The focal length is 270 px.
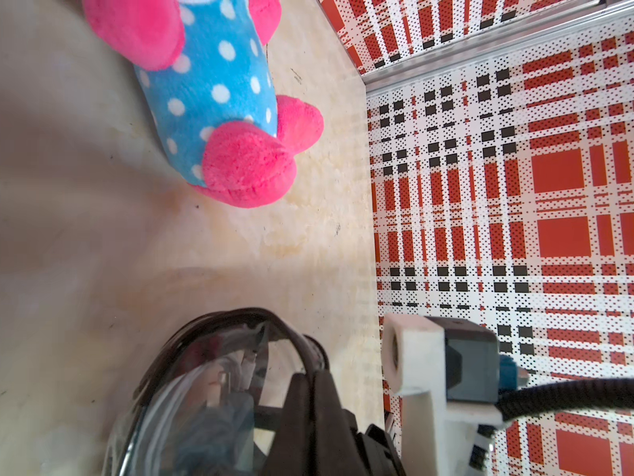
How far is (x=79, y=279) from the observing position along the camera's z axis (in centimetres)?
11.9

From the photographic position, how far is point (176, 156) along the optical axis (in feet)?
0.441

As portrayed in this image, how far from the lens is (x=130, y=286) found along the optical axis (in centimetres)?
13.8

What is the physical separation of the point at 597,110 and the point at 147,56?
27.45 inches

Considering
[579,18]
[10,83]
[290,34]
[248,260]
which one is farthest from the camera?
[579,18]

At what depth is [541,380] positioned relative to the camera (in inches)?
20.28

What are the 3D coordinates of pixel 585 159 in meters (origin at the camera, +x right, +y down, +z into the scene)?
(0.482, -0.133, 0.494)

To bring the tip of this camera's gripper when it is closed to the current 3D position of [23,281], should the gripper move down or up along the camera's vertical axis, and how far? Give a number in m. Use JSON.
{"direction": "up", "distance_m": 0.034}

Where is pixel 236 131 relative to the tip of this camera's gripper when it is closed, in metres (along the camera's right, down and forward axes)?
(-0.035, -0.097, 0.029)

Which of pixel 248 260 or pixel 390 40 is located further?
pixel 390 40

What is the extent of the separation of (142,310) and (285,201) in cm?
16.6

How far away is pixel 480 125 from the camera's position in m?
0.567

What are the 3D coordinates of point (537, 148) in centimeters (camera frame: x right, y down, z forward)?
(42.2, -16.0, 52.5)

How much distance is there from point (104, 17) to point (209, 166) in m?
0.058

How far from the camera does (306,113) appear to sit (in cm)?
18.1

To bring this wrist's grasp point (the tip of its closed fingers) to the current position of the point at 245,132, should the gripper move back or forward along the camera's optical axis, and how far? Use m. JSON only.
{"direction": "forward", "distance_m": 0.029}

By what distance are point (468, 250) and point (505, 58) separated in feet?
1.219

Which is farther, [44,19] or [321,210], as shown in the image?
[321,210]

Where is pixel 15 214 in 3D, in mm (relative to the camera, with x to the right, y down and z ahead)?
(-119, -9, 102)

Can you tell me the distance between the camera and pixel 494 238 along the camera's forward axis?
21.81 inches

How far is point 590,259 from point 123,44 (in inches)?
27.01

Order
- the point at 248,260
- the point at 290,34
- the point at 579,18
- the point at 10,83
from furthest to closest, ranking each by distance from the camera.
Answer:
the point at 579,18
the point at 290,34
the point at 248,260
the point at 10,83

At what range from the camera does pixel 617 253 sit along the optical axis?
0.473 m

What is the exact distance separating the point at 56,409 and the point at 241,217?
0.144 m

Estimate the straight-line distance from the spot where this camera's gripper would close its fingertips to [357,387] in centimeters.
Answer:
39.2

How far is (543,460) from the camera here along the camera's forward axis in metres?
0.515

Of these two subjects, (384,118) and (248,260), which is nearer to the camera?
(248,260)
